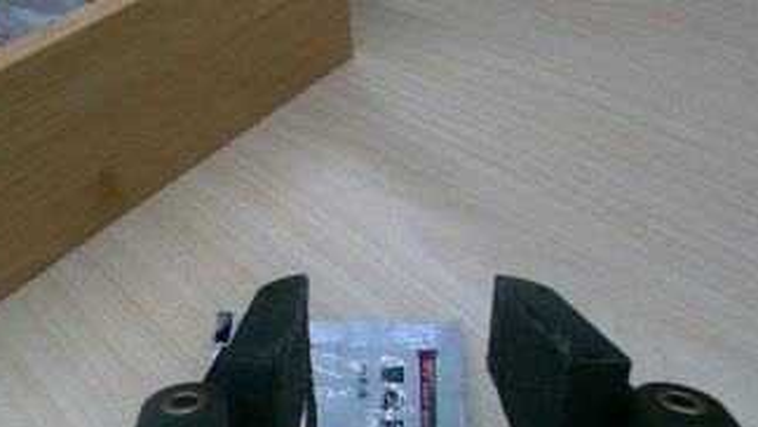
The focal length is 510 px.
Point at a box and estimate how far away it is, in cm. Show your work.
Position in the image: (12, 156)
Edge pixels: (25, 38), (138, 202)
Span in the image = √((138 − 25)² + (202 − 38)²) = 199 px
Physical span ≈ 7.2 cm
Depth = focal length × physical span ÷ span in the image = 510 × 7.2 ÷ 199 = 18.5 cm
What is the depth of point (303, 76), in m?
0.25
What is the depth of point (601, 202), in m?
0.20
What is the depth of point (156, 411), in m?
0.07
